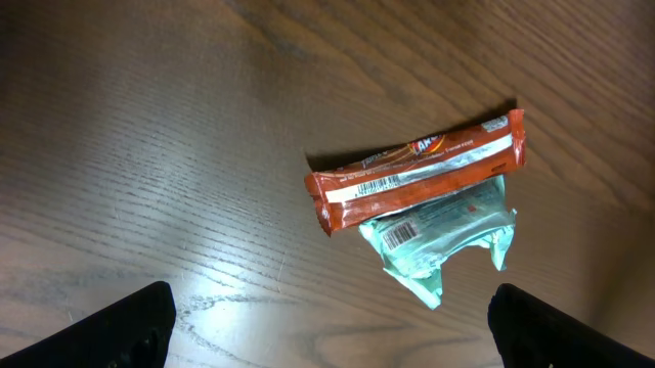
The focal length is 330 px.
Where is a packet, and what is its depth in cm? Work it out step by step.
Location: (417, 236)
Opposite edges: (385, 270), (513, 225)
Apparent size = sqrt((513 - 385)**2 + (270 - 225)**2) = 136 px
Real size ~ 10.1 cm
Depth = focal length * real size / apparent size = 330 * 10.1 / 136 = 24.5 cm
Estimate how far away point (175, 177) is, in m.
0.228
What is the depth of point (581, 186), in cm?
31.0
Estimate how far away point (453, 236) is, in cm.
24.0
